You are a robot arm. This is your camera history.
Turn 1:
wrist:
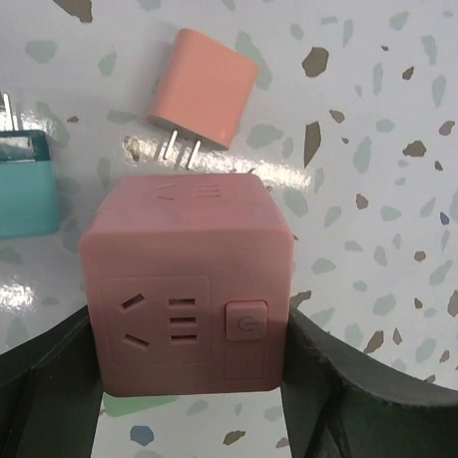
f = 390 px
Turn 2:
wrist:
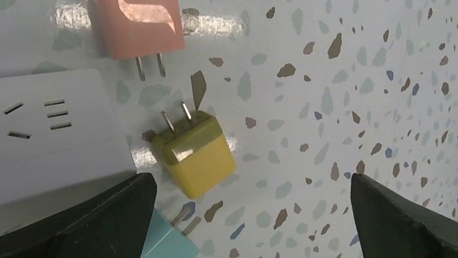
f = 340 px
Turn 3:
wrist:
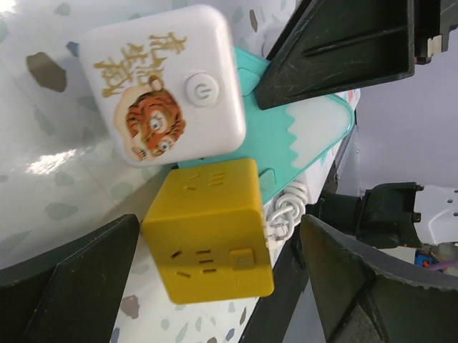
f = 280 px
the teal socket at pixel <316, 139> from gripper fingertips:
7.9 cm
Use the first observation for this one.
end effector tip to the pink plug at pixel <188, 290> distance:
4.3 cm
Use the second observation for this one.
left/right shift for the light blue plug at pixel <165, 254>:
6.0 cm to the left
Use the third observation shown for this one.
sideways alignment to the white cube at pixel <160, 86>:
1.9 cm to the left
